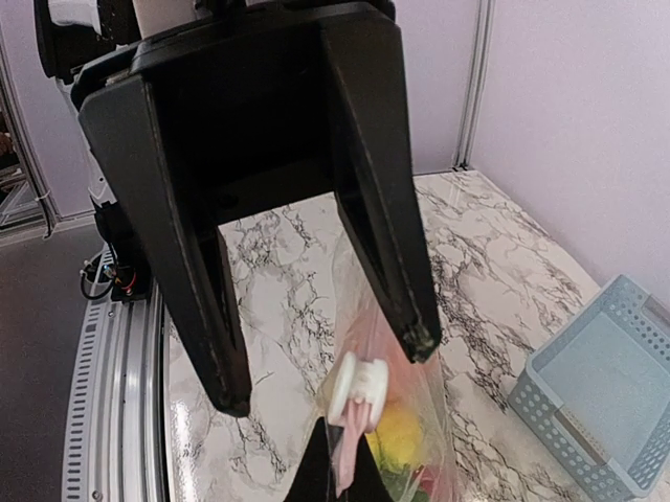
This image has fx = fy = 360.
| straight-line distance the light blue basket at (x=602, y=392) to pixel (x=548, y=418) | 5.7 in |
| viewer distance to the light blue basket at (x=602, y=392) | 14.2 in |
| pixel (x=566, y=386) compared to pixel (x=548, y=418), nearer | Pixel (x=548, y=418) |
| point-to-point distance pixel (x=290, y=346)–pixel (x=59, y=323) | 14.9 in |
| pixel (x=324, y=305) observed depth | 19.9 in |
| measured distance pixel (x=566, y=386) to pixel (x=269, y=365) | 15.4 in |
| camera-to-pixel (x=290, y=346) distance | 17.7 in |
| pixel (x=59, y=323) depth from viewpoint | 18.0 in |
